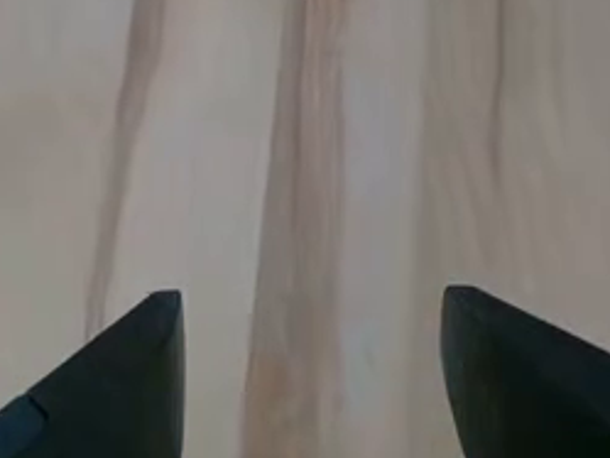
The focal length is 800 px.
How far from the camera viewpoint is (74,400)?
0.237 ft

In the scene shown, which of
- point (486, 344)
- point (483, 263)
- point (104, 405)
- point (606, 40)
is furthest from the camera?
point (606, 40)

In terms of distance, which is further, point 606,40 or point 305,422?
point 606,40

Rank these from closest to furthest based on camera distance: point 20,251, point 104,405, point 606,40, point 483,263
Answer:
1. point 104,405
2. point 20,251
3. point 483,263
4. point 606,40

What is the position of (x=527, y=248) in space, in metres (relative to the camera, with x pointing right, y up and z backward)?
(0.070, -0.006, -0.259)

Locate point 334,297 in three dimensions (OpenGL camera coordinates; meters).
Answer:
(0.008, -0.020, -0.242)

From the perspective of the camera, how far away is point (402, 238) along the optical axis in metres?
0.250

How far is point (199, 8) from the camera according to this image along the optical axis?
249mm

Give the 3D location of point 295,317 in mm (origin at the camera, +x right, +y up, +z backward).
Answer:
(-4, -26, -238)

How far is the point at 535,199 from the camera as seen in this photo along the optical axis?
0.263 metres

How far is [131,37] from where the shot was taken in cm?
24.3

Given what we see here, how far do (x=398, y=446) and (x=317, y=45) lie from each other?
0.414 feet

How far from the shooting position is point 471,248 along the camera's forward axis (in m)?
0.255

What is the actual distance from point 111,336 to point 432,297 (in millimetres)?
171

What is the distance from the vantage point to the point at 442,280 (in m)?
0.251

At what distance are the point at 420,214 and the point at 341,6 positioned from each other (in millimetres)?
73

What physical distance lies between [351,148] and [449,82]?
1.64 inches

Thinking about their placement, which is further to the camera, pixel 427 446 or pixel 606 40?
pixel 606 40

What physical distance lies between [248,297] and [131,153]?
0.056 meters

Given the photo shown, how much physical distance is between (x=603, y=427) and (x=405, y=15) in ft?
0.698

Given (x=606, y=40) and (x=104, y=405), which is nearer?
(x=104, y=405)

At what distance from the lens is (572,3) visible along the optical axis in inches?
11.02

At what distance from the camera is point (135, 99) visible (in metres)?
0.239
